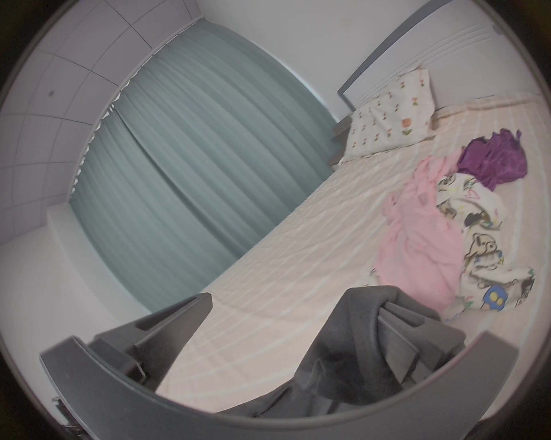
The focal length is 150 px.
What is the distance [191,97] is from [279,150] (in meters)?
1.052

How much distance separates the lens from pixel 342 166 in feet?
3.200

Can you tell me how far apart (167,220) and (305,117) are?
171.5 centimetres

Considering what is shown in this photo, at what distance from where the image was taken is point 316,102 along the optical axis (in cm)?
120.0

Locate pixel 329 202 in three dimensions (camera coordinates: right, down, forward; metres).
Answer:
(0.269, -0.089, 0.698)

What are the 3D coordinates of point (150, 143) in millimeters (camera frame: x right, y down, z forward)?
(-1273, -786, 1131)

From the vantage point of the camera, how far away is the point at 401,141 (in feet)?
1.548

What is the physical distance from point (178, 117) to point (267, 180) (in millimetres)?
1114

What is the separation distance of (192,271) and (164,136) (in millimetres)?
1451

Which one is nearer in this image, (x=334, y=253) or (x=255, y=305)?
(x=334, y=253)

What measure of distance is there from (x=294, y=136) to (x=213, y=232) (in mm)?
1195

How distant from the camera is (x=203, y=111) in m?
1.122

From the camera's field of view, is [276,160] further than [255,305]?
Yes

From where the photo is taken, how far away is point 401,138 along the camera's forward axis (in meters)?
0.466

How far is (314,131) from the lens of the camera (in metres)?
1.277

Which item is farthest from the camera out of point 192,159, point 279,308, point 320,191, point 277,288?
point 192,159

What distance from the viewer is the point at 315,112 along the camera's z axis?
1.230 metres

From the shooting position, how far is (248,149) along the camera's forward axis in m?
1.249

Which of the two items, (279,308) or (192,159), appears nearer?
(279,308)

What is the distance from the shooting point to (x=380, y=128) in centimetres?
59.8

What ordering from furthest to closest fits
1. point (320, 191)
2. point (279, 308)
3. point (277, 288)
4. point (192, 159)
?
point (192, 159), point (320, 191), point (277, 288), point (279, 308)

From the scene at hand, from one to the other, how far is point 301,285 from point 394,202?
334 millimetres

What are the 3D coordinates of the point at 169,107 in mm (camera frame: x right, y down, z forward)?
(-1062, -1142, 1072)
